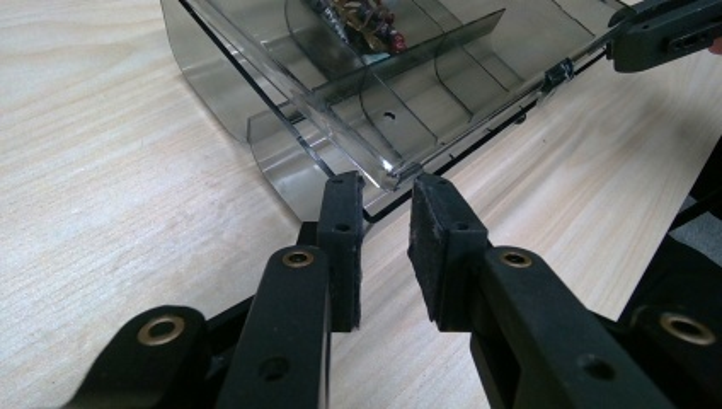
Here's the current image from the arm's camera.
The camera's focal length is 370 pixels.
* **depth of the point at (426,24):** 236 millimeters
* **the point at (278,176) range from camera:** 140 millimeters
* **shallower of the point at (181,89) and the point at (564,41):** The point at (181,89)
